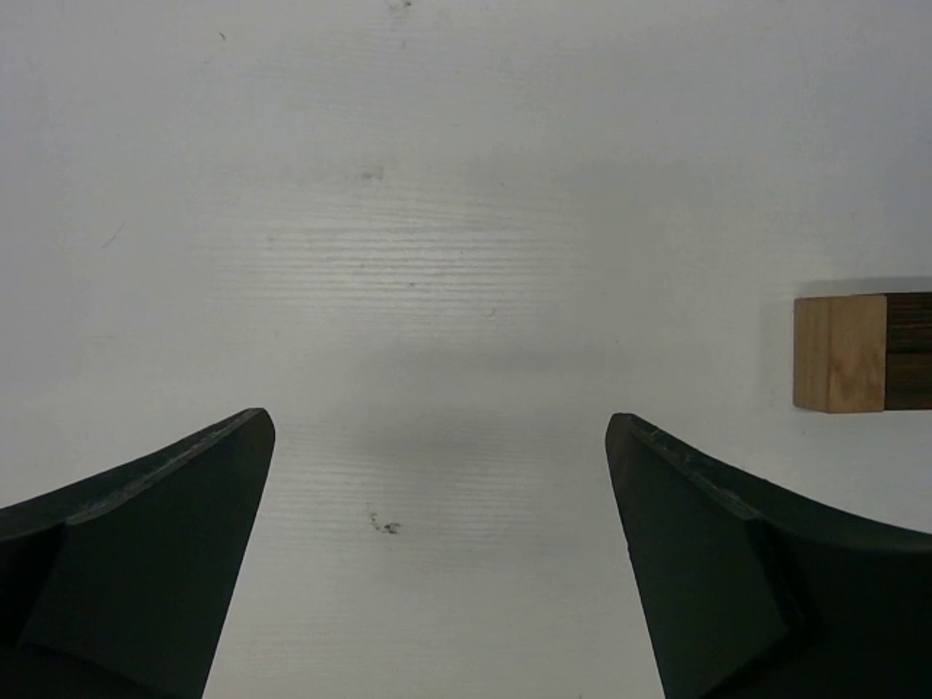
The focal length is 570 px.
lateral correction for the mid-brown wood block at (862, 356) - right
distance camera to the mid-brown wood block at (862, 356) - 27.8 centimetres
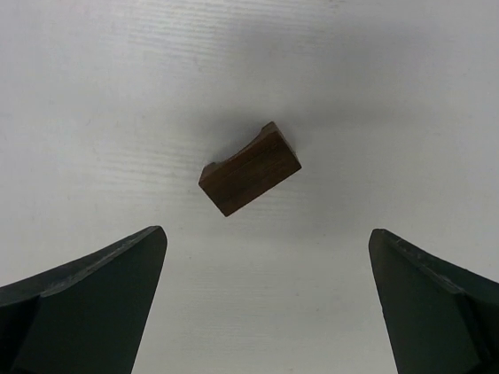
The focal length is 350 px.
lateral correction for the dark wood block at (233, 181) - left
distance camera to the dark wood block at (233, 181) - 21.2 centimetres
